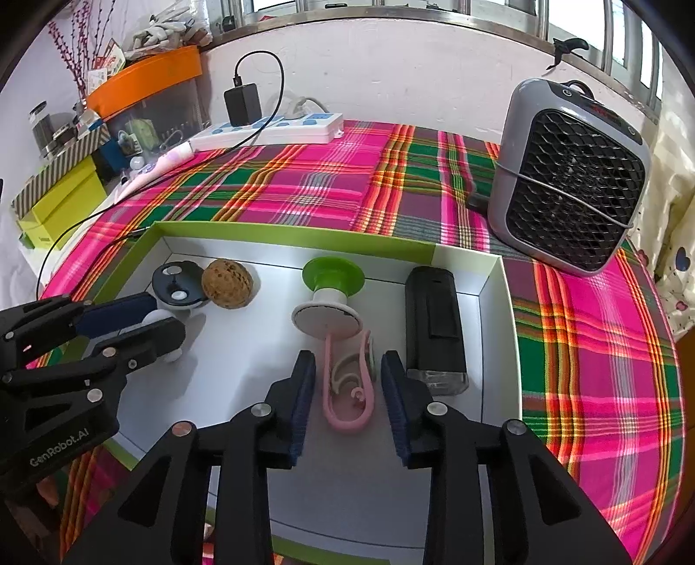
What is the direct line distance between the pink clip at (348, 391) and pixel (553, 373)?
12 centimeters

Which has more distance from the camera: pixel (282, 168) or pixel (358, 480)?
pixel (282, 168)

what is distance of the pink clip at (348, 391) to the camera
11 centimeters

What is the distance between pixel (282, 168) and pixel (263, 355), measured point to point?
22 centimeters

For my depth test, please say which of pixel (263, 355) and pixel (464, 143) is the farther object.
pixel (464, 143)

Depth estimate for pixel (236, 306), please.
15 centimeters

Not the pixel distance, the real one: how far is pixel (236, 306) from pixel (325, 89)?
44 centimeters

